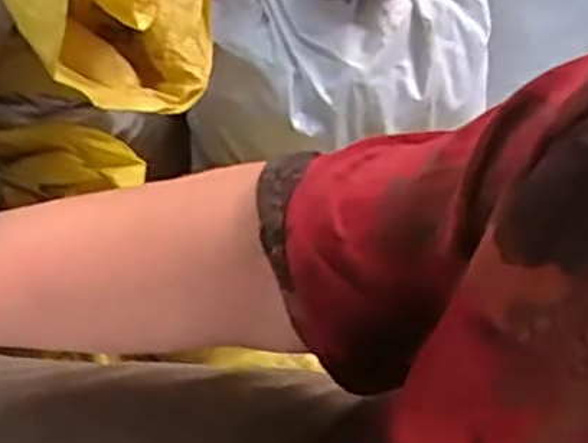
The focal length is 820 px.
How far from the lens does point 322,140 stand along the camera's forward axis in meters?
0.79

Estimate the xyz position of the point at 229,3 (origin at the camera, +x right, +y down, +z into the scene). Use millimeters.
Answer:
(-66, -215, 827)

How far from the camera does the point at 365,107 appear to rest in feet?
2.63

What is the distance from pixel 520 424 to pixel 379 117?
0.57m

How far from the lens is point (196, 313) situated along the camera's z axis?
0.37m

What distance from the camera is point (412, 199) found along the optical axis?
1.019 ft

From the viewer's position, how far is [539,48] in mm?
1216

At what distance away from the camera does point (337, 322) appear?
343mm

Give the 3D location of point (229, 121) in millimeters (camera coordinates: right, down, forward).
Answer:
(-66, -99, 827)

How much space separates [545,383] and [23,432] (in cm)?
27.9

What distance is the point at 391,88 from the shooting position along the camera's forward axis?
82.2 centimetres

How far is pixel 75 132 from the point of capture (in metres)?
0.77

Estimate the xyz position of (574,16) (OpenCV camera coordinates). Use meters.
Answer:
(0.368, -0.272, 1.181)

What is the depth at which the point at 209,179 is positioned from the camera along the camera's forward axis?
386 millimetres

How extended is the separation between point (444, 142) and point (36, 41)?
316mm

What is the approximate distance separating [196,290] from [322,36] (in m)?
0.50
